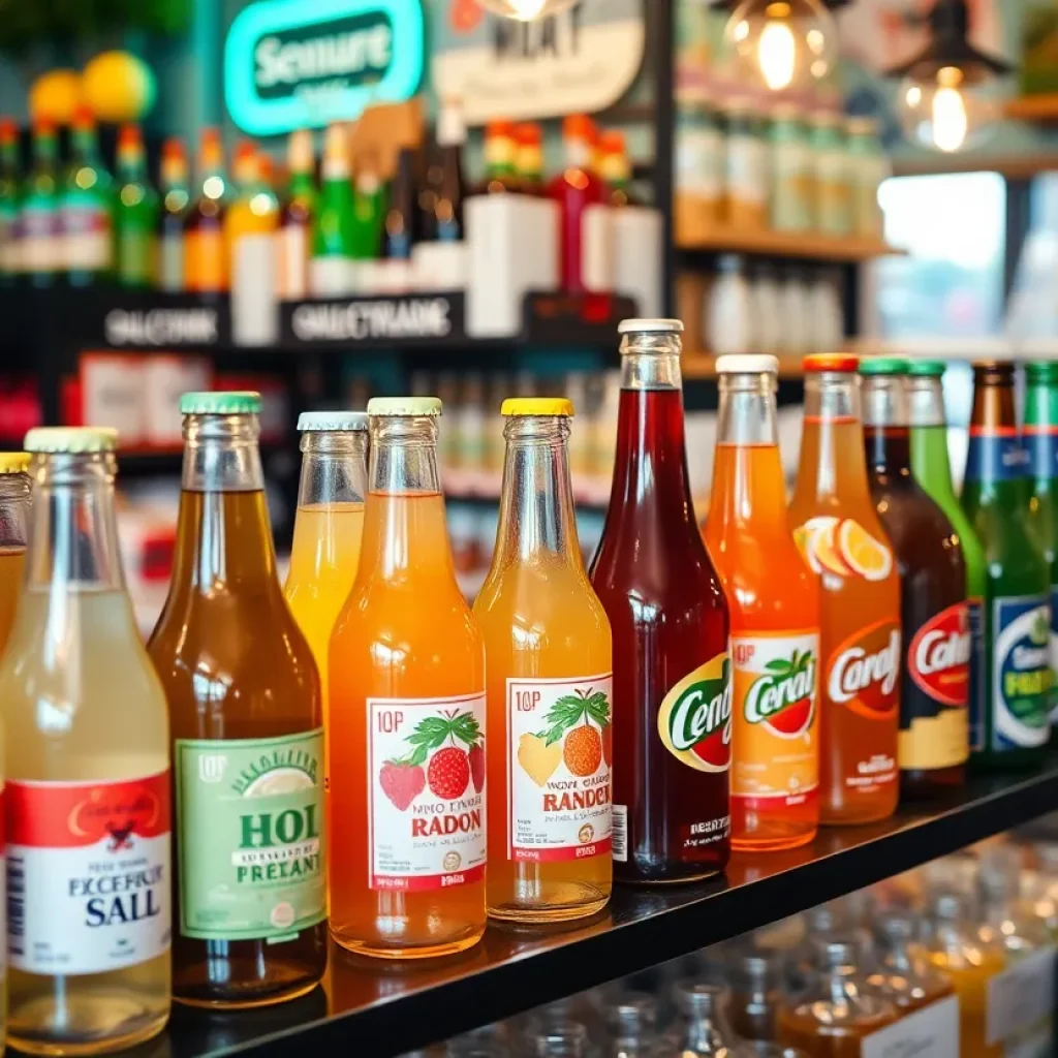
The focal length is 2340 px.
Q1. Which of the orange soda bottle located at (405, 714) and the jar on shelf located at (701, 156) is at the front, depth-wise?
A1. orange soda bottle

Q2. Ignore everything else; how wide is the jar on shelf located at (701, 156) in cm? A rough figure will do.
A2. 6

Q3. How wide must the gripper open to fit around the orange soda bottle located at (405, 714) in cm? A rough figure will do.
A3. 6

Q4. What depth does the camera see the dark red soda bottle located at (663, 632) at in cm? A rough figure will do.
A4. 103

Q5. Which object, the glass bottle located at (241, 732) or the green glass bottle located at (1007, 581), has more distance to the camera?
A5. green glass bottle

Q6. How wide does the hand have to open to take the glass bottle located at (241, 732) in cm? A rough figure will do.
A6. 6

